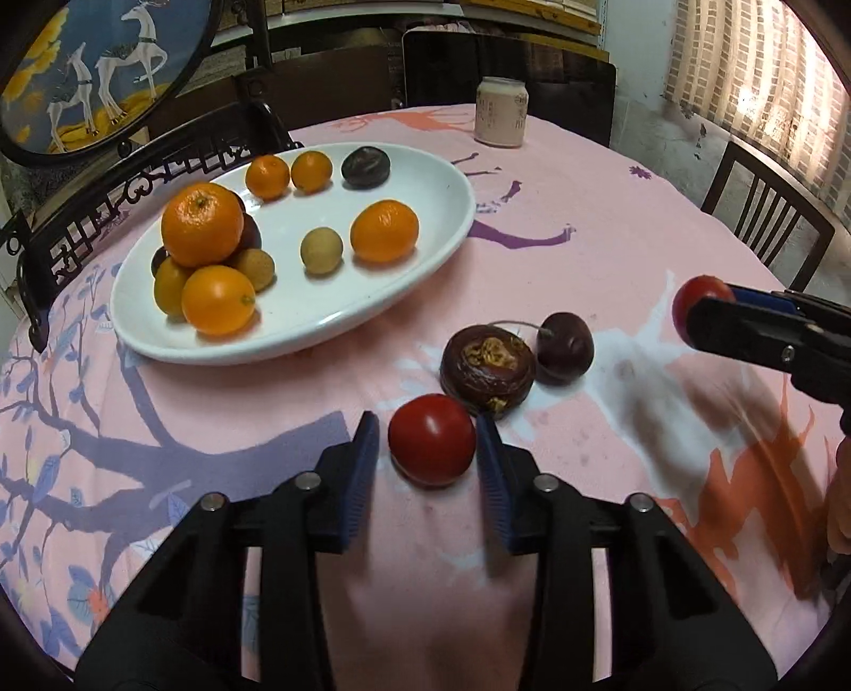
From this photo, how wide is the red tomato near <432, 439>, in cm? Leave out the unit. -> 2.9
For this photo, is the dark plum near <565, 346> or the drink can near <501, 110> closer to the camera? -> dark plum
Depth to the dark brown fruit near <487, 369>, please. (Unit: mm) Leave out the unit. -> 124
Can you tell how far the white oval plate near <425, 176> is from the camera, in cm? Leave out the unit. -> 23.1
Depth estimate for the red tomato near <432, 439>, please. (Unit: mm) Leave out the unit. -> 101
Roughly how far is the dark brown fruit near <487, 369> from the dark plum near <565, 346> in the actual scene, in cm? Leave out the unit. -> 3.6
